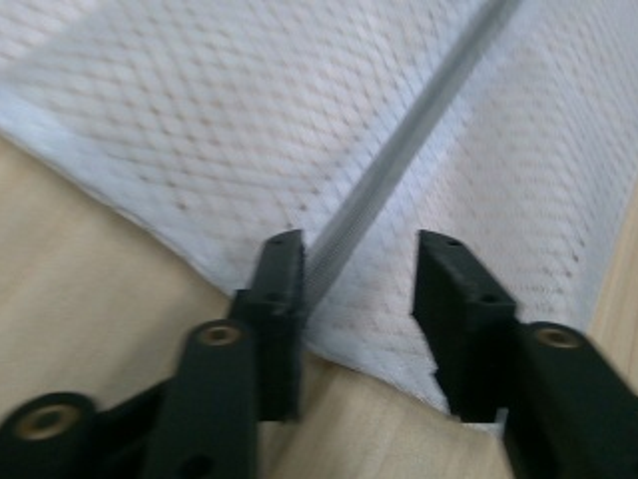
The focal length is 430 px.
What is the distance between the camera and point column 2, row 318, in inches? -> 5in
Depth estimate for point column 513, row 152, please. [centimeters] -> 16cm
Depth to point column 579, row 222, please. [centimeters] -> 16cm
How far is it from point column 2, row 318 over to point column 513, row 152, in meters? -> 0.18m
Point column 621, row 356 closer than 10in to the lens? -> yep
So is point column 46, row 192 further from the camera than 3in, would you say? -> yep
